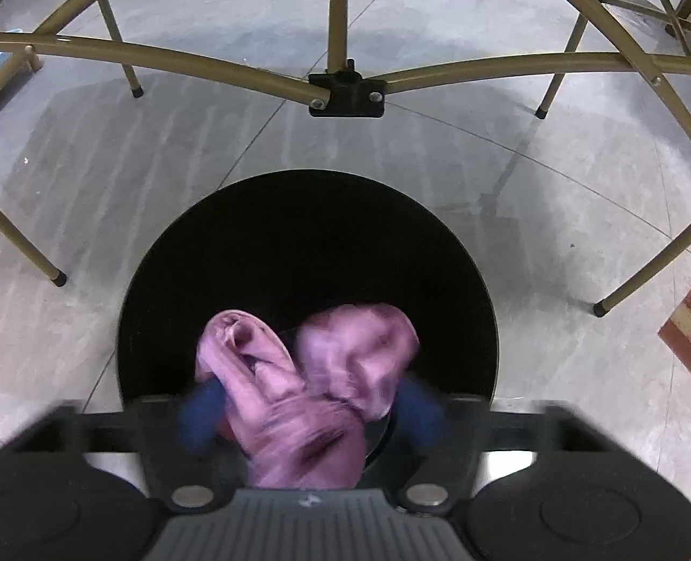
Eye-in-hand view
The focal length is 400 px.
What is the direct line distance between the spot at (435, 471) and the spot at (409, 60) (cm)? Roughly is fine. Answer: 87 centimetres.
What is the direct line distance between the spot at (521, 427) and the spot at (523, 291) (cm)? Roughly is fine. Answer: 51 centimetres.
What is the direct line distance between the spot at (185, 109) and the spot at (591, 400) (cm)? Roughly is fine. Answer: 84 centimetres.
Say which is more distant from the camera: the spot at (521, 427) or the spot at (409, 60). Answer: The spot at (409, 60).
Quick one: the spot at (435, 471) or the spot at (300, 210), which is farther out from the camera? Answer: The spot at (300, 210).
In terms of distance to the camera, which is greater: the spot at (591, 400) or the spot at (185, 109)? Answer: The spot at (185, 109).
Say whether the spot at (523, 291) is located less than 30 centimetres from the camera that shot this. True or false? Answer: False.
